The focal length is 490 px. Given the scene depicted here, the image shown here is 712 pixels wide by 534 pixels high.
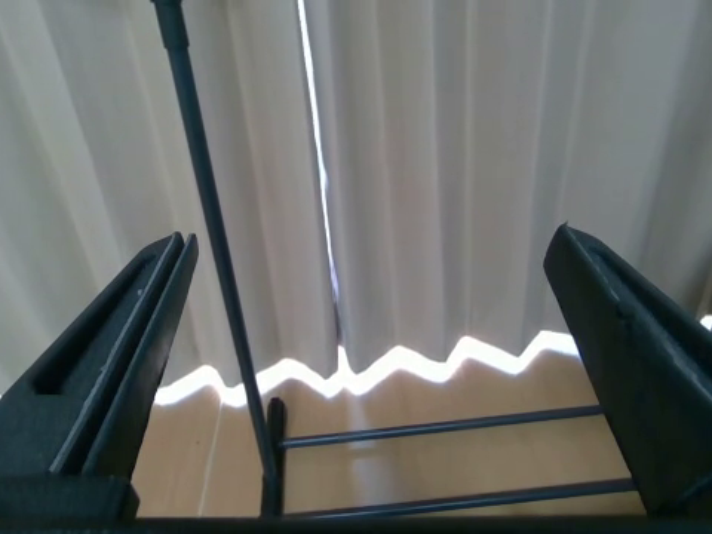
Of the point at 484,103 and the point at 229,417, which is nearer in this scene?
the point at 484,103

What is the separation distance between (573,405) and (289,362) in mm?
596

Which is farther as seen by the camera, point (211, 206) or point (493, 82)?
point (493, 82)

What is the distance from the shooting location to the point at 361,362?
1.070 meters

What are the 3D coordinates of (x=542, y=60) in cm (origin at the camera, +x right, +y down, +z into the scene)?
(28.8, -32.4, 77.3)

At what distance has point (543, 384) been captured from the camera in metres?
1.039

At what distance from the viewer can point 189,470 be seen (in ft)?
3.026

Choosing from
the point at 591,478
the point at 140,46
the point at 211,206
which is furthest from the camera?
the point at 591,478

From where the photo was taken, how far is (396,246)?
37.71 inches

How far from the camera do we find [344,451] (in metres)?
0.933

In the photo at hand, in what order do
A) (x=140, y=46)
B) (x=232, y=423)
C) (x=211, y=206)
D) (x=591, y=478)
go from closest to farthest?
(x=211, y=206) < (x=140, y=46) < (x=591, y=478) < (x=232, y=423)

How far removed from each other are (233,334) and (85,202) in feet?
1.399

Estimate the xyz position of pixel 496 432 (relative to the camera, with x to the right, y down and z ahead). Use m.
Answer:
(0.265, 0.316, 0.945)

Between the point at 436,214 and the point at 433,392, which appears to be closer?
the point at 436,214

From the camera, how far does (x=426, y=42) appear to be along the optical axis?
2.460ft

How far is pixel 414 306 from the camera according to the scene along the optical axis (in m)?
1.026

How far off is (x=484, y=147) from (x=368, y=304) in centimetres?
37.8

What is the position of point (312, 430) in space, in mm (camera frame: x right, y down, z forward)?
(-92, 331, 983)

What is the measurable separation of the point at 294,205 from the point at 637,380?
782 mm

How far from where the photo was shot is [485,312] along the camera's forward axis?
1052 mm

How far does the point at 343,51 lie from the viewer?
75.1 centimetres

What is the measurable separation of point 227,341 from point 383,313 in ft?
1.088

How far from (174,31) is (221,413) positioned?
2.595 ft
